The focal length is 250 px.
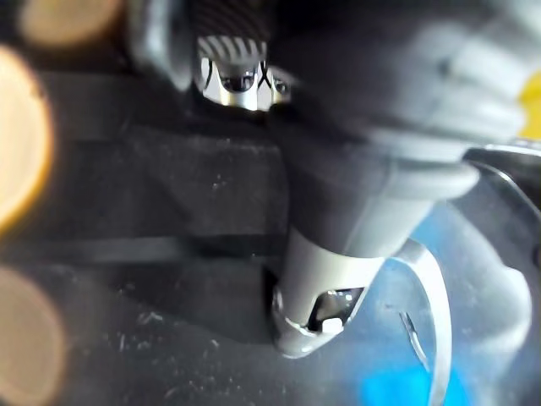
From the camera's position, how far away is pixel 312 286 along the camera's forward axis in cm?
8.2

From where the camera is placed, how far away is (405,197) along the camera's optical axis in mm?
63

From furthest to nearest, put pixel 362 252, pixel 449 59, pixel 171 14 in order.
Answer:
pixel 171 14 → pixel 362 252 → pixel 449 59

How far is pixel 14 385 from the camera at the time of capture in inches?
4.63

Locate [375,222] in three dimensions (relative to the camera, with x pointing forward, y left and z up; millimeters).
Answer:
(68, -26, -3)

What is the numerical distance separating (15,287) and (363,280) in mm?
169

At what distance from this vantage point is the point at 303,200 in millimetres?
74

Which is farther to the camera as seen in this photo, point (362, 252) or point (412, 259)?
point (412, 259)

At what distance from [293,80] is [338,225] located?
0.039 m

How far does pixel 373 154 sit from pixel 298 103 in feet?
0.072

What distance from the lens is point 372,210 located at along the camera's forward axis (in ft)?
0.215

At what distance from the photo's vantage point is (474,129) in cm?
5.4

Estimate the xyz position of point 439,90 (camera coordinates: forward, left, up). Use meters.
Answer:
(0.051, -0.032, 0.024)

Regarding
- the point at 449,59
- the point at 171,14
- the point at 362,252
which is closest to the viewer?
the point at 449,59

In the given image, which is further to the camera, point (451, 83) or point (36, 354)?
point (36, 354)

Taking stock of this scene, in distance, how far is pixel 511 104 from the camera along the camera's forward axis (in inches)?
2.05

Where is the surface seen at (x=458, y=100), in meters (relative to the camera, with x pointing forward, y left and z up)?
(0.051, -0.036, 0.022)

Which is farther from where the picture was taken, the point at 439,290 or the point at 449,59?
the point at 439,290

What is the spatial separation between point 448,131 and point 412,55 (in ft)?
0.059

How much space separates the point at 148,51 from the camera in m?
0.111

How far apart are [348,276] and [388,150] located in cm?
4.0

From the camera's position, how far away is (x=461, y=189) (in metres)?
0.062

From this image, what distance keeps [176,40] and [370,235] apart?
119 mm
